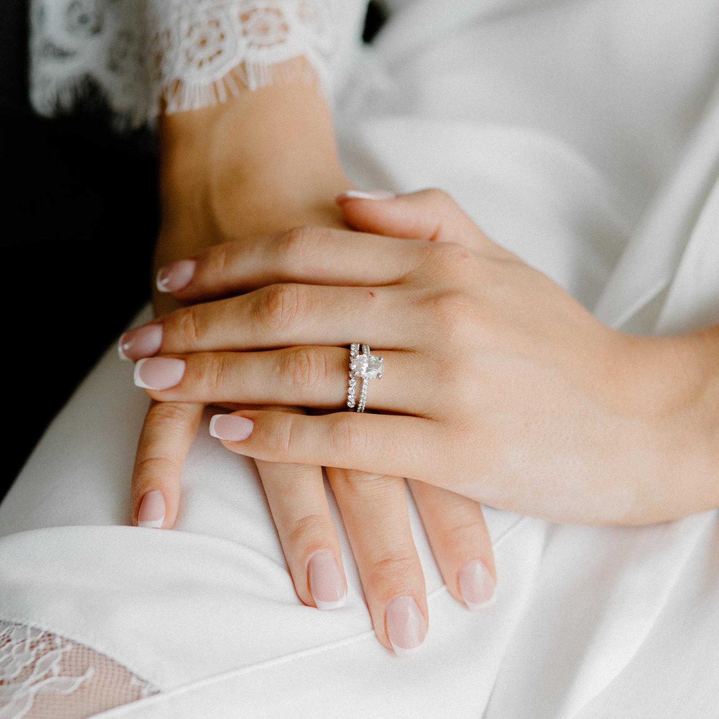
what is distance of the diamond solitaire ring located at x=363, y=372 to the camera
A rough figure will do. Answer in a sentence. The camera is 291 millimeters from the diamond solitaire ring located at x=363, y=372.
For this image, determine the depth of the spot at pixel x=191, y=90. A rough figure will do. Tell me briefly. Depth: 371 millimeters.
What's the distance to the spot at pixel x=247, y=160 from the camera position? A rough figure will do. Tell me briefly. It's 366 millimeters away.
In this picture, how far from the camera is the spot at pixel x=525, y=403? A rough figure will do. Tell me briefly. Roughly 296 millimeters.
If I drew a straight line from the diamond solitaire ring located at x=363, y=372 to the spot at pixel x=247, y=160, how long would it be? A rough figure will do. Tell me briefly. 115 millimeters or so.
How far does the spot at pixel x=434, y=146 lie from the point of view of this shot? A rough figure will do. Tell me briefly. That's 396 millimeters.
